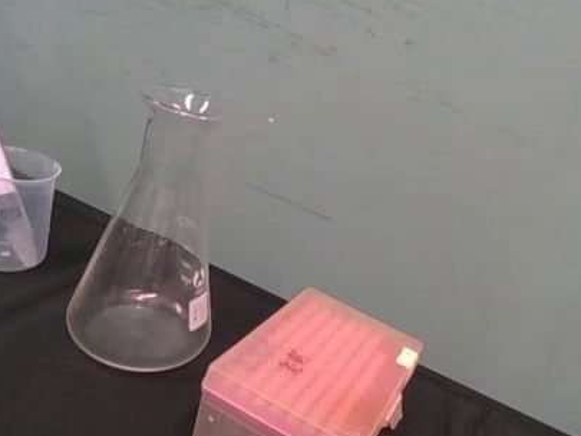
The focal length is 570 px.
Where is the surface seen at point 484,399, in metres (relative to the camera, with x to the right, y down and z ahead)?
(0.142, 0.133, 0.395)

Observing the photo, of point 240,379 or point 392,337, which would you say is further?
point 392,337

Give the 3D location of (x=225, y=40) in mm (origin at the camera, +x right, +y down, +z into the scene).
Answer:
(-76, -211, 707)

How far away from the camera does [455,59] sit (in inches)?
23.29

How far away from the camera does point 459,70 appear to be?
0.59 m

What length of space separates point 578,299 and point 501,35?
0.29 meters

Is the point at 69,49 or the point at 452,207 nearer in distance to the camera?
the point at 452,207

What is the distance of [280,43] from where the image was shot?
676 millimetres

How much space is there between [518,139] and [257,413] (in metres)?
0.44

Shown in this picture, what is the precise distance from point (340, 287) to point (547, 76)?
1.111ft

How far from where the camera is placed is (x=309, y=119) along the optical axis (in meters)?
0.68

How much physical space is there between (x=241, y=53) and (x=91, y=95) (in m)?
0.25

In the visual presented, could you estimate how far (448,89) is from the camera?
601 millimetres

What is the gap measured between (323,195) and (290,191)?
4.5 cm

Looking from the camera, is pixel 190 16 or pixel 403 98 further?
pixel 190 16

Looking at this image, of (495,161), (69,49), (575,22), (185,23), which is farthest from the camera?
(69,49)

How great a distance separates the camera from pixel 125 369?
32.5 centimetres

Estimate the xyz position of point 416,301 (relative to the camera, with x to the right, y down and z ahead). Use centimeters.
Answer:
(15.3, 10.2, 67.0)

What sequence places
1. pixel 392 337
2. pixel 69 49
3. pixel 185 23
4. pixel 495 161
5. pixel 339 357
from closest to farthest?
pixel 339 357, pixel 392 337, pixel 495 161, pixel 185 23, pixel 69 49

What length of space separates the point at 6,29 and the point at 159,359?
71.9 cm

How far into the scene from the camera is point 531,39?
55.5cm

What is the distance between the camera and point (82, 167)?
2.813ft

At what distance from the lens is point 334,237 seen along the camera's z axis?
70.1 centimetres
